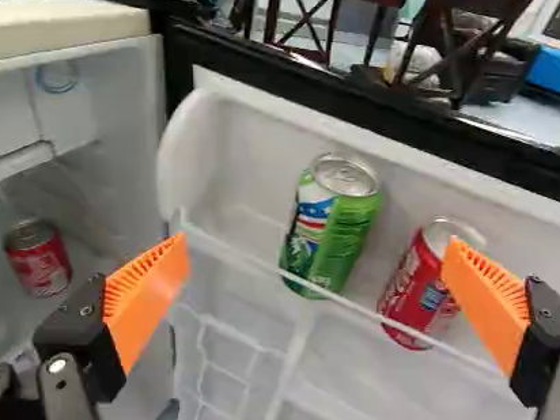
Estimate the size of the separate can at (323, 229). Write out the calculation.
Real size ≈ 10.4 cm
Endpoints: (303, 277), (354, 159)
Size in the image = sqrt((354 - 303)^2 + (277 - 159)^2) = 129 px
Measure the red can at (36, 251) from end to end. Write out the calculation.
Real size ≈ 10.8 cm
Endpoints: (22, 222), (57, 293)
Size in the image = sqrt((57 - 22)^2 + (293 - 222)^2) = 79 px
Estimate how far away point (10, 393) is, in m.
0.095
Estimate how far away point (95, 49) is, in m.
0.239
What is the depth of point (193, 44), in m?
0.271
